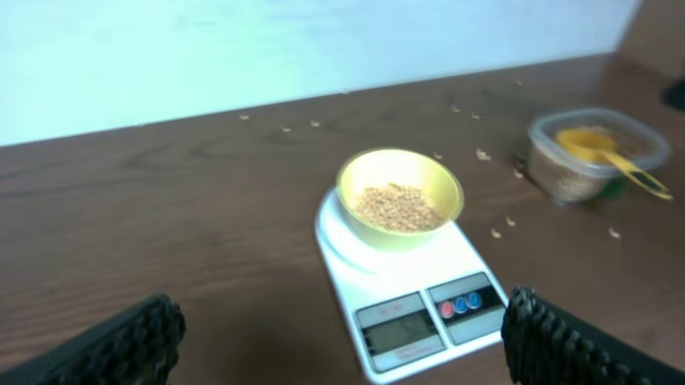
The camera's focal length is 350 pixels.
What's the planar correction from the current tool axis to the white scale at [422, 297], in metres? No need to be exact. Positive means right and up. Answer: 0.07, -0.16
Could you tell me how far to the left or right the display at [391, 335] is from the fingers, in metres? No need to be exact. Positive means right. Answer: 0.04
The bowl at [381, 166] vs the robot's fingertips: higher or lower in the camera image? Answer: higher
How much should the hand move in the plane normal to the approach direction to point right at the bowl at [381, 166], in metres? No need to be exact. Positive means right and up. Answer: 0.04, -0.07
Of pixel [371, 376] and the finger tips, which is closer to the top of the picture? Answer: the finger tips
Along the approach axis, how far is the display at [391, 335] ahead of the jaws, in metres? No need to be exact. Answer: 0.14
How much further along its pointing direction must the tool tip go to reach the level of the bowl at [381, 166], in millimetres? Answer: 289
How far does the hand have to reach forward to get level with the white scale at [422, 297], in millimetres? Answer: 177
